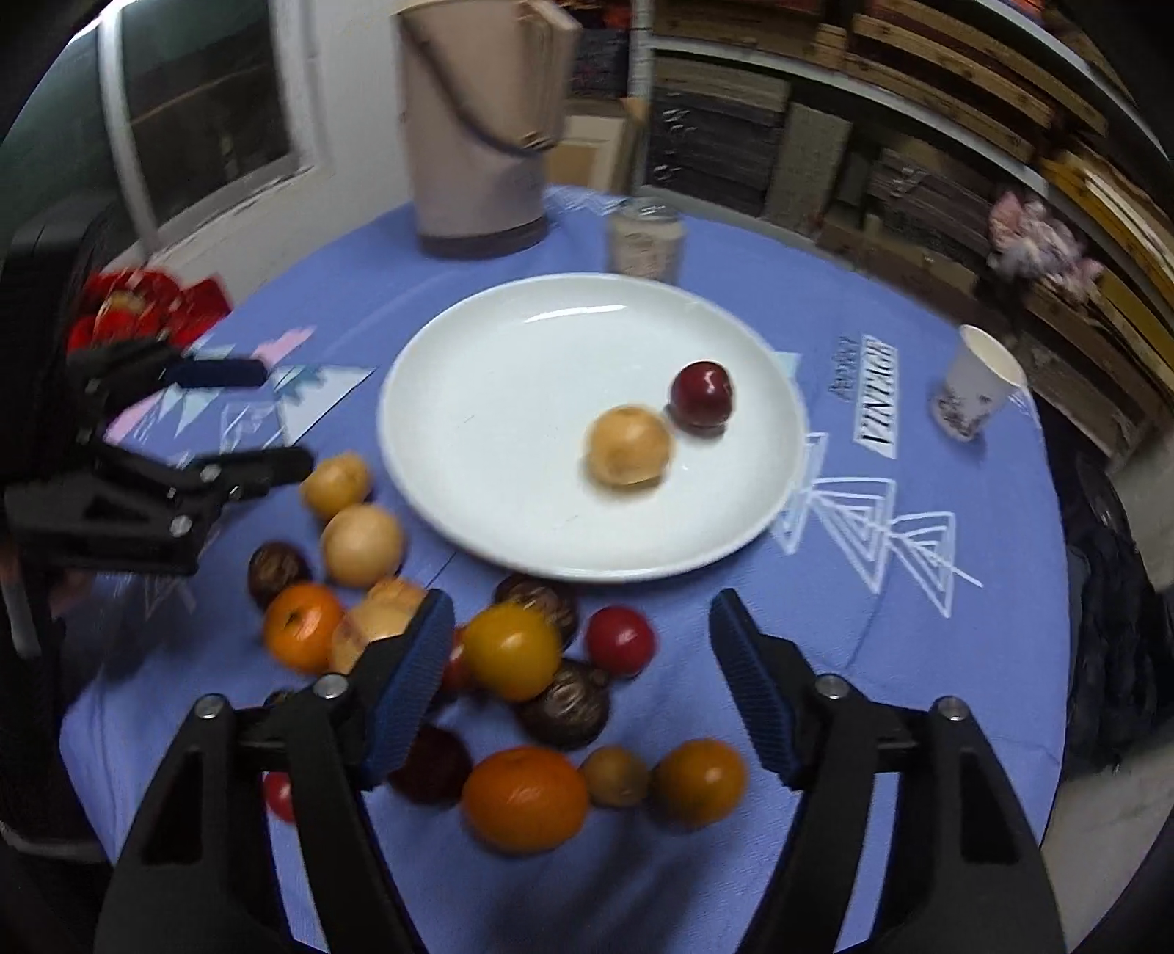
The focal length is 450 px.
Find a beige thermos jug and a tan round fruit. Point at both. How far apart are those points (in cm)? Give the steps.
Beige thermos jug: at (483, 173), depth ~ 35.8 cm
Tan round fruit: at (629, 442), depth ~ 22.1 cm
Difference in the image plane ~ 30.6 cm
Depth difference = 35.8 - 22.1 = 13.7 cm
Straight-line distance = sqrt(difference in the image plane**2 + depth difference**2) = sqrt(30.6**2 + 13.7**2) = 33.5 cm
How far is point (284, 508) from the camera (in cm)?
24.3
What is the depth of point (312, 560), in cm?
22.3
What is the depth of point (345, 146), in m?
0.954
